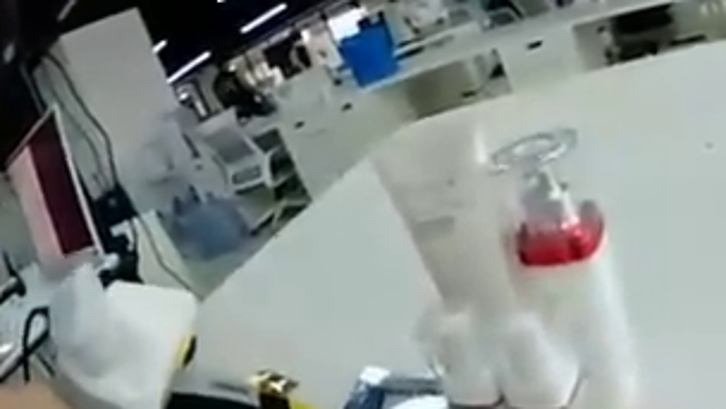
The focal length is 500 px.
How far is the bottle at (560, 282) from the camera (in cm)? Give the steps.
True span: about 4.3 cm
Endpoints: (524, 291), (615, 269)
Span in the image = sqrt((615 - 524)^2 + (291 - 269)^2) = 94 px
Depth = focal length * true span / span in the image = 500 * 4.3 / 94 = 22.9 cm
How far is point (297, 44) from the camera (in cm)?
483.1
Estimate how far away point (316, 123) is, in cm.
295.3
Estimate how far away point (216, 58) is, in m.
4.964
